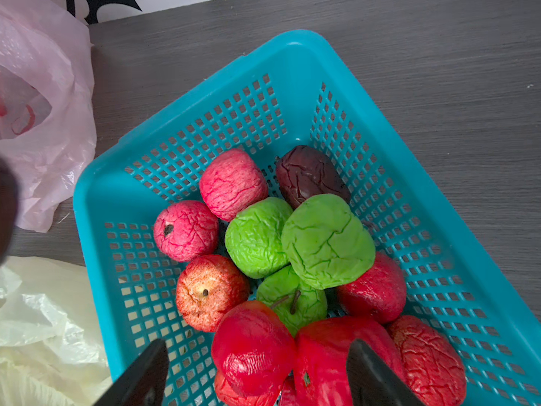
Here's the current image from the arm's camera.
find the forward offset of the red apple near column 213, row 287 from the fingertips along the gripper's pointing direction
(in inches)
about 4.4in
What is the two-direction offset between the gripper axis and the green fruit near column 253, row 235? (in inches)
0.5in left, then 1.2in down
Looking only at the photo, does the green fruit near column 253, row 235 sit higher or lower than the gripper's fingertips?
higher
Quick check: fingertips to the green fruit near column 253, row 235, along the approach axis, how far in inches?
about 4.9in
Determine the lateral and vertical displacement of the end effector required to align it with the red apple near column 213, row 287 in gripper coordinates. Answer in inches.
1.9in left, then 2.9in down
